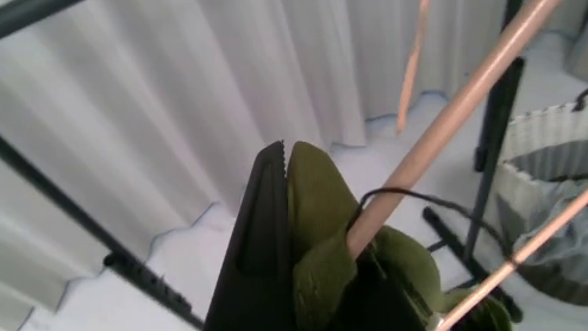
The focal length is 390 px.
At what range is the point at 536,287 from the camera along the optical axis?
1.125 metres

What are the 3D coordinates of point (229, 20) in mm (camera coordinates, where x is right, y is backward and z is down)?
(-182, -1070, -406)

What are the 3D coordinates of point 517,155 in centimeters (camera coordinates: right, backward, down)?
(57.2, -104.7, -2.6)

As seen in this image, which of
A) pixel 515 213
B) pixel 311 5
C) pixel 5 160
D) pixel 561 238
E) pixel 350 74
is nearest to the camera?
pixel 5 160

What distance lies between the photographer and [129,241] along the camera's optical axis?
1388 mm

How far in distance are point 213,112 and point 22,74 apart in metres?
0.553

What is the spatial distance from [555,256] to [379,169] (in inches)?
29.18

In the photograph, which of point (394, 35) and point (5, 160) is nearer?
point (5, 160)

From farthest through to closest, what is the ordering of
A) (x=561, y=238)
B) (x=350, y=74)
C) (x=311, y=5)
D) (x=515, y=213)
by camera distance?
(x=350, y=74) > (x=311, y=5) > (x=515, y=213) > (x=561, y=238)

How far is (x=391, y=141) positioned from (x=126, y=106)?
3.298ft

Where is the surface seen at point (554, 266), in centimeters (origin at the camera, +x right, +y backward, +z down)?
(61.9, -97.8, 24.1)

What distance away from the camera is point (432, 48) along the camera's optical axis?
149.7cm

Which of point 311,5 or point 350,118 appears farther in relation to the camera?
point 350,118

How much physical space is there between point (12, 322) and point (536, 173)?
184.9 centimetres

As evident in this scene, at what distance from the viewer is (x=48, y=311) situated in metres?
1.415

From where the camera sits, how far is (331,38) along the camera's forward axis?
1232 millimetres

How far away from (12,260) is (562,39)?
7.575 feet

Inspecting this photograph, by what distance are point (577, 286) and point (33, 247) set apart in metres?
1.630

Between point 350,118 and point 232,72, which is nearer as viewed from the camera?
point 232,72

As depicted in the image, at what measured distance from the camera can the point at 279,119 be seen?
4.613ft

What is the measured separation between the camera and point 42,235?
124.7 centimetres

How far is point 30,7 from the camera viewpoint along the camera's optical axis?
30.8 centimetres

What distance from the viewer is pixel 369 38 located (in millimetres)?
1334
